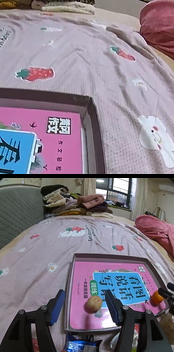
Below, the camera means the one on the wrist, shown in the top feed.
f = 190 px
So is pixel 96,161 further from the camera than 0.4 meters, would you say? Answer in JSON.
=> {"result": false}
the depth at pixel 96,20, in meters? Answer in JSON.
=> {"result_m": 0.886}
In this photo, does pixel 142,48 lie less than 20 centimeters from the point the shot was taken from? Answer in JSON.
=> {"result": false}
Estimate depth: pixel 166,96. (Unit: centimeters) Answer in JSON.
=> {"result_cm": 38.1}
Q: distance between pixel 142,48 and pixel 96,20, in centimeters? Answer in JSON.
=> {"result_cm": 39.0}
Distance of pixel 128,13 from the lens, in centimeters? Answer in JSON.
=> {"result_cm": 267.4}
